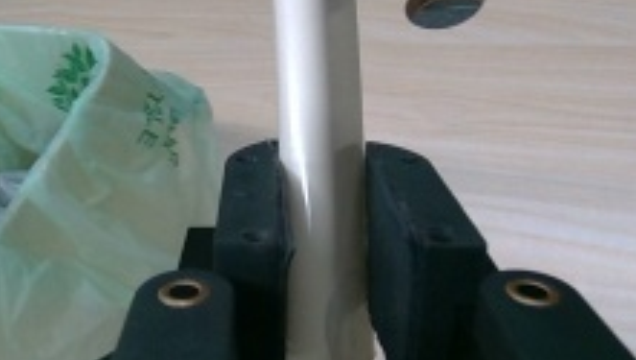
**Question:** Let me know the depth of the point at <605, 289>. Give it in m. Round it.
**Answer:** 0.27 m.

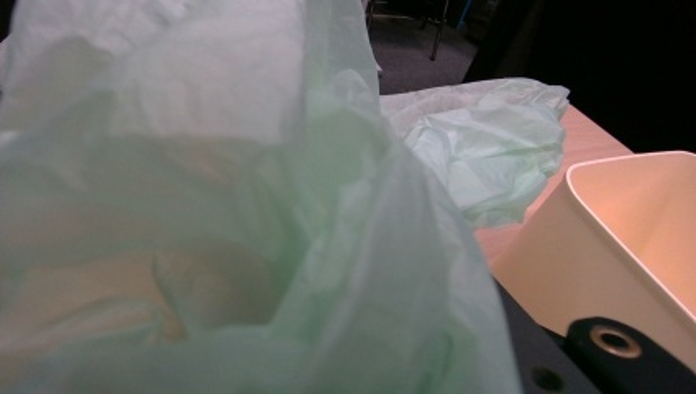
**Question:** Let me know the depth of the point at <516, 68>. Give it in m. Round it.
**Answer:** 1.48 m.

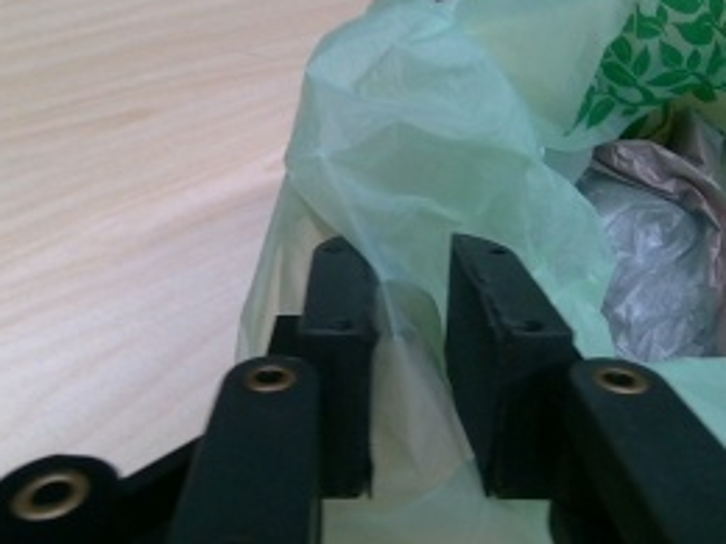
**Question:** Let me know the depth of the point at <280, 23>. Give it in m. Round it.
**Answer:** 0.33 m.

